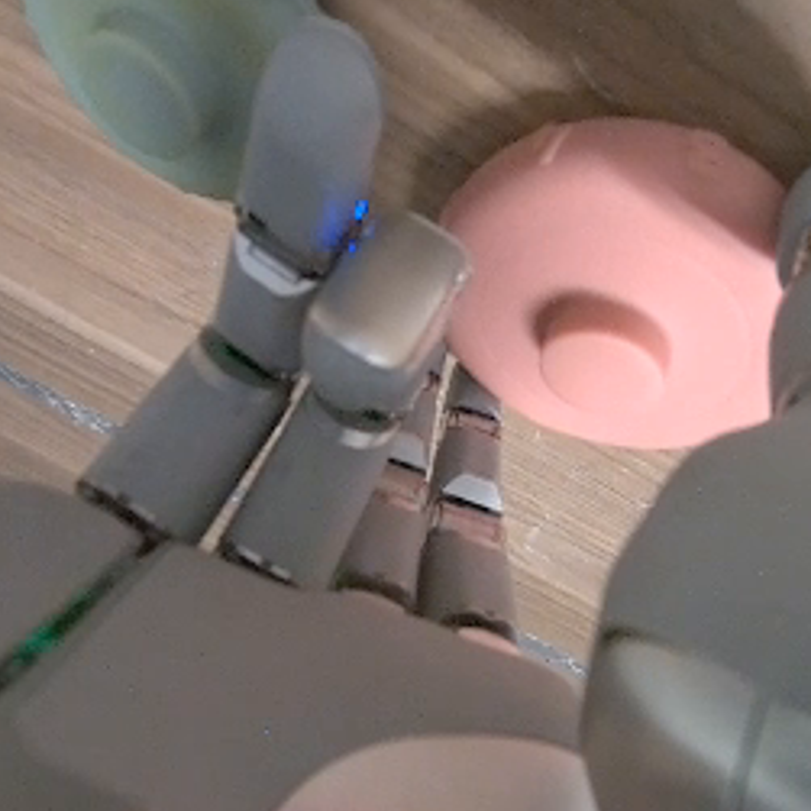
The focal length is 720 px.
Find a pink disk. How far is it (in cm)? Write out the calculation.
Location: (609, 221)
Edges: (612, 121), (612, 444)
Span in the image = 444 - 121 = 323 px
Physical span ≈ 5.8 cm
Depth = focal length · physical span / span in the image = 720 · 5.8 / 323 = 12.9 cm
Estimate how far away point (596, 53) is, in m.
0.13
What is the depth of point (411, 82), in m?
0.14
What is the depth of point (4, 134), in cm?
19.8
